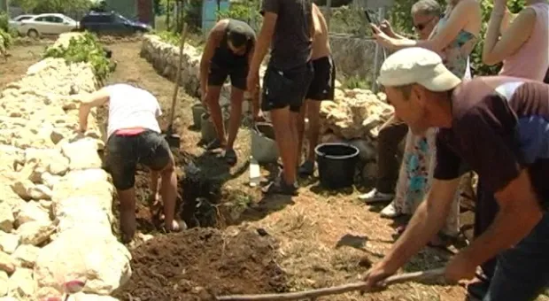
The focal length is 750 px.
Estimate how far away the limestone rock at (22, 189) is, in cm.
435.2
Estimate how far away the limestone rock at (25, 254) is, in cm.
348.6
